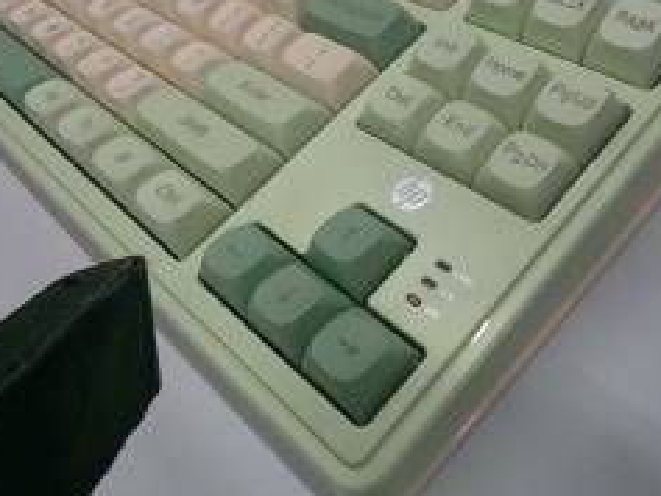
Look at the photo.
What distance separates point (x=299, y=174) from the camera? -> 15.0 cm
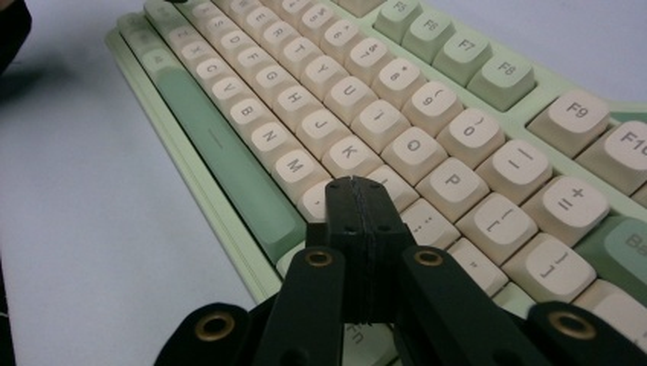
What distance separates point (x=557, y=255) from the camera? -> 9.5 cm
